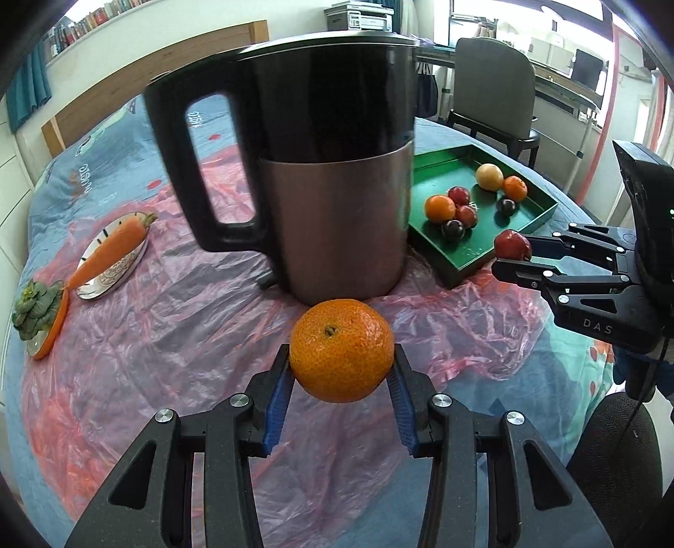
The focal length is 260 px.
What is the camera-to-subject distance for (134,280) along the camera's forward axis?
0.288 meters

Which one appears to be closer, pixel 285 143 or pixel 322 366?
pixel 322 366

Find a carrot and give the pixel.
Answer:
(112, 249)

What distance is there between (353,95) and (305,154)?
4.6cm

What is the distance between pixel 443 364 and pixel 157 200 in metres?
0.543

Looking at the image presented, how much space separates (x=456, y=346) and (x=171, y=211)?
0.471 m

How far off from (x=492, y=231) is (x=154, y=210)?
559 mm

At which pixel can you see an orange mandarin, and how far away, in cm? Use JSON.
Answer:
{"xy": [342, 350], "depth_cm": 9.1}

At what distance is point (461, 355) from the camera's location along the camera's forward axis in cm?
20.2

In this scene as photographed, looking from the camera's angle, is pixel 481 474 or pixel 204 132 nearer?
pixel 481 474

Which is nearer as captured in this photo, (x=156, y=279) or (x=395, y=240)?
(x=395, y=240)

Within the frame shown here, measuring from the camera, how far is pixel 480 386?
0.639 ft

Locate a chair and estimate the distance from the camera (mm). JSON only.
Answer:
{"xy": [493, 89], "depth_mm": 726}

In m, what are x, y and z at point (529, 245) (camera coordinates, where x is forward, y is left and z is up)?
(0.160, -0.149, 0.031)

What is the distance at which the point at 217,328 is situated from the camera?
0.245 m

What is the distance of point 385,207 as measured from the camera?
0.605ft

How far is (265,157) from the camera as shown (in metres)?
0.150

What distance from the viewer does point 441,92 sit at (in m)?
1.416

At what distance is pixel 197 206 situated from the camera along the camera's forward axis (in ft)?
0.529

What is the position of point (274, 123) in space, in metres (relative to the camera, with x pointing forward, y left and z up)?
(0.127, 0.037, 0.094)
